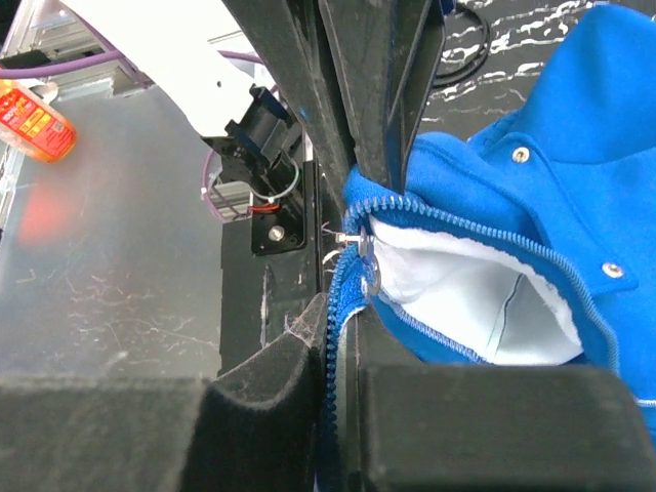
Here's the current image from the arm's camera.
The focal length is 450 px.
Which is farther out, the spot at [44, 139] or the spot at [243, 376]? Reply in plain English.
The spot at [44, 139] is farther.
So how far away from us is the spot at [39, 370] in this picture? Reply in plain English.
About 23.1 inches.
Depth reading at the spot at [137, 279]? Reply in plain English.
The depth is 23.5 inches.
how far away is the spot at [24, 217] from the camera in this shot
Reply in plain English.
Roughly 28.3 inches from the viewpoint.
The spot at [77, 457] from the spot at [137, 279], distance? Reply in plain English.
I get 24.1 inches.
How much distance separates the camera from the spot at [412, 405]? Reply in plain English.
It's about 1.3 inches away.
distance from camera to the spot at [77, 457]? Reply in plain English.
Roughly 1.2 inches from the viewpoint.
